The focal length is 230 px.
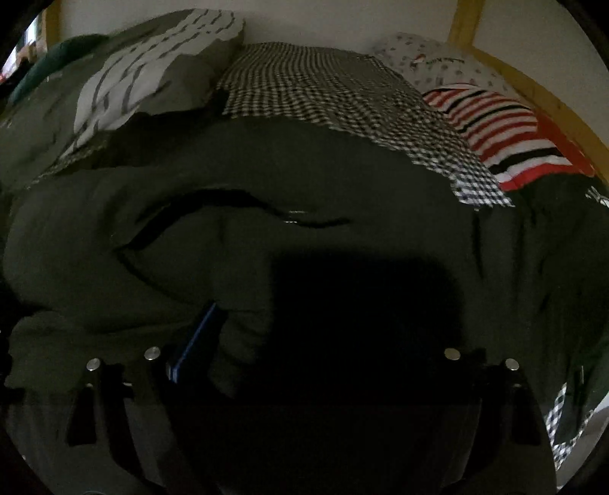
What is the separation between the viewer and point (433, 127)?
32.9 cm

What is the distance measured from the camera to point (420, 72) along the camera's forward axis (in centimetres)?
44.0

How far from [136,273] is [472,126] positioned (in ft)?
1.789

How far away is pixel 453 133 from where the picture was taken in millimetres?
327

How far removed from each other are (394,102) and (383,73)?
0.240 meters

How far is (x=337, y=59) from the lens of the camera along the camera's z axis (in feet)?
1.679

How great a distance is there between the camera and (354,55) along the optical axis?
0.588 meters

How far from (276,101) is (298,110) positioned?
4.8 centimetres

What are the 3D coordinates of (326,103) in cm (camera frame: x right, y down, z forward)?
(3.5, -22.3, 31.1)

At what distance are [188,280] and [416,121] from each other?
414 millimetres

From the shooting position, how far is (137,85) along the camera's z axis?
0.201 m

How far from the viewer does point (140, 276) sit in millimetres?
126

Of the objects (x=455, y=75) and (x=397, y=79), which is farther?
(x=397, y=79)

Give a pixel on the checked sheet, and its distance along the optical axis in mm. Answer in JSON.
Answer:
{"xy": [343, 95], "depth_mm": 341}

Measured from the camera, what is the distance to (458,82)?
35.5 cm

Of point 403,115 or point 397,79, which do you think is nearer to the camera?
point 403,115

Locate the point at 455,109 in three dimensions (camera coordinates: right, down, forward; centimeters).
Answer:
(32.3, -29.8, 35.8)

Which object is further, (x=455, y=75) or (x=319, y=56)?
(x=319, y=56)
